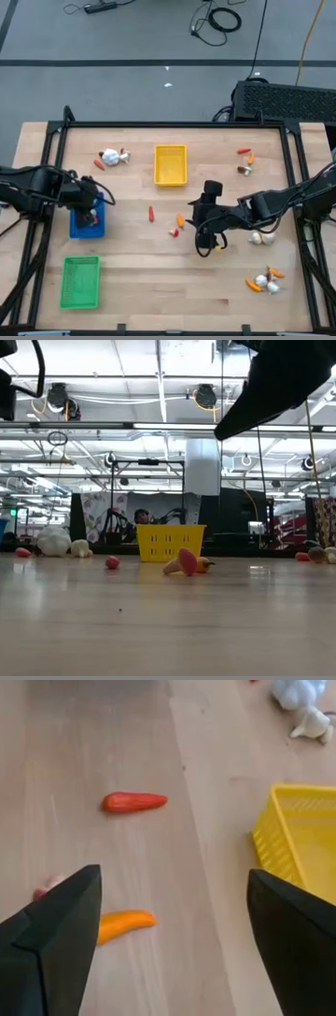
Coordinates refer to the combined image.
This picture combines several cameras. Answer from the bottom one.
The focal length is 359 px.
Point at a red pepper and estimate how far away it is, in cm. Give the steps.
Pixel: (134, 802)
Edges: (101, 802), (166, 802)
Span in the image = 166 − 101 = 65 px
Physical span ≈ 5.6 cm
Depth = focal length × physical span / span in the image = 359 × 5.6 / 65 = 30.9 cm
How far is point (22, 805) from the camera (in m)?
0.273
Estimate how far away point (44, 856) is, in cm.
25.8
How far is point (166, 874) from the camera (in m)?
0.277
